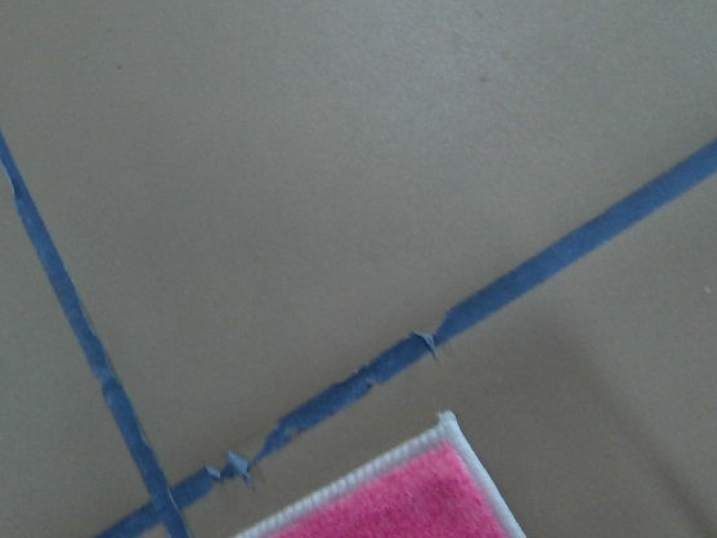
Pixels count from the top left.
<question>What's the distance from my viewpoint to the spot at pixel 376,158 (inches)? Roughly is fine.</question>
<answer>Close to 10 inches.</answer>
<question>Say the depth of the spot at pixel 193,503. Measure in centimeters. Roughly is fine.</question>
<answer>About 24 centimeters from the camera.</answer>
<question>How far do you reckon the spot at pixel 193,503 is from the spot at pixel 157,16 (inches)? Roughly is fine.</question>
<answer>Approximately 9 inches.</answer>
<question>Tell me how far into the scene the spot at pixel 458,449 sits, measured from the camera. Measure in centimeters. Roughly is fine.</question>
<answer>Somewhere near 22 centimeters.</answer>
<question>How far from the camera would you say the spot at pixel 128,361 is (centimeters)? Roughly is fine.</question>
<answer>26 centimeters.</answer>
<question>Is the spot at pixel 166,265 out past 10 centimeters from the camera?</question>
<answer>yes</answer>
